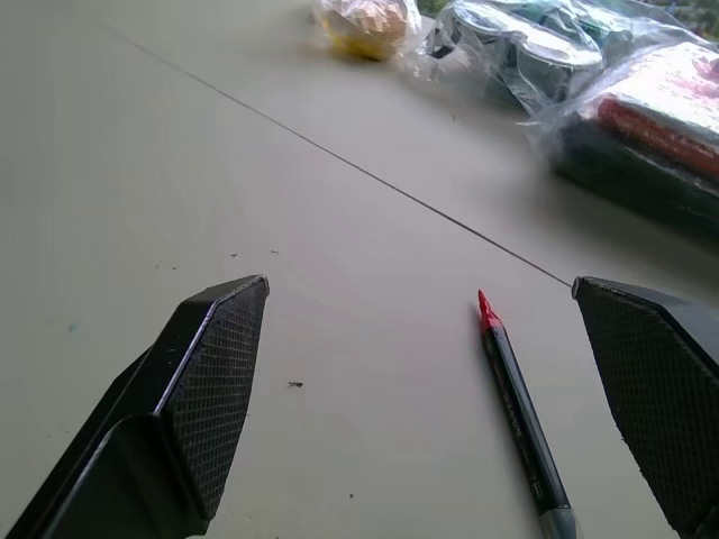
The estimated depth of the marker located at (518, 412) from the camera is 184 millimeters.
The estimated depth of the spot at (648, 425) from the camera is 74 millimeters.
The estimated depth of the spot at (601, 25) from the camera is 409 millimeters.
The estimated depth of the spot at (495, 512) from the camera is 156 millimeters.
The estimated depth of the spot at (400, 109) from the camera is 400 millimeters.
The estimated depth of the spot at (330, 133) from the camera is 355 millimeters.
